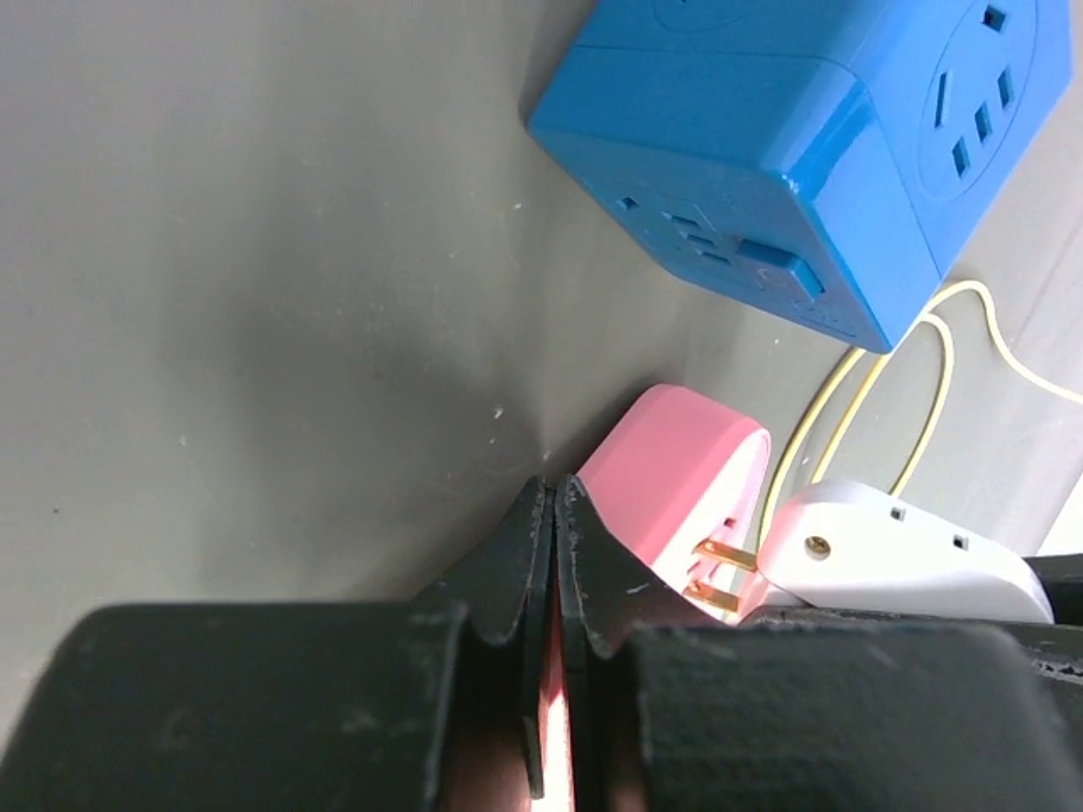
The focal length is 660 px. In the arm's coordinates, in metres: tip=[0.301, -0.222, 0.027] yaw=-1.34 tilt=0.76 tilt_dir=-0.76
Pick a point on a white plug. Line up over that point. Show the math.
White plug: pixel (848, 545)
Spot straight below the gripper: (521, 467)
Gap right in the picture ≈ 0.048 m
Gap up in the picture ≈ -0.010 m
Picture right, in the arm's axes = (cos(yaw), sin(yaw)) = (cos(-1.34), sin(-1.34)) = (0.229, -0.973)
Picture up, in the arm's axes = (-sin(yaw), cos(yaw)) = (0.973, 0.229)
Move = gap right × picture right + gap up × picture up = 0.048 × (0.229, -0.973) + (-0.010) × (0.973, 0.229) = (0.001, -0.049) m
Goal = tip + move = (0.301, -0.222) + (0.001, -0.049) = (0.302, -0.271) m
Length of the move = √(0.001² + (-0.049)²) = 0.049 m
Lined up before moving (within 0.02 m)? 0.049 ≥ 0.02, so no
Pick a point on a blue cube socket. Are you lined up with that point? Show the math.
Blue cube socket: pixel (806, 156)
Spot straight below the gripper: (521, 467)
Gap right in the picture ≈ 0.005 m
Gap up in the picture ≈ 0.076 m
Picture right, in the arm's axes = (cos(yaw), sin(yaw)) = (cos(-1.34), sin(-1.34)) = (0.229, -0.973)
Picture up, in the arm's axes = (-sin(yaw), cos(yaw)) = (0.973, 0.229)
Move = gap right × picture right + gap up × picture up = 0.005 × (0.229, -0.973) + 0.076 × (0.973, 0.229) = (0.075, 0.013) m
Goal = tip + move = (0.301, -0.222) + (0.075, 0.013) = (0.376, -0.209) m
Length of the move = √(0.075² + 0.013²) = 0.076 m
Lined up (within 0.02 m)? 0.076 ≥ 0.02, so no
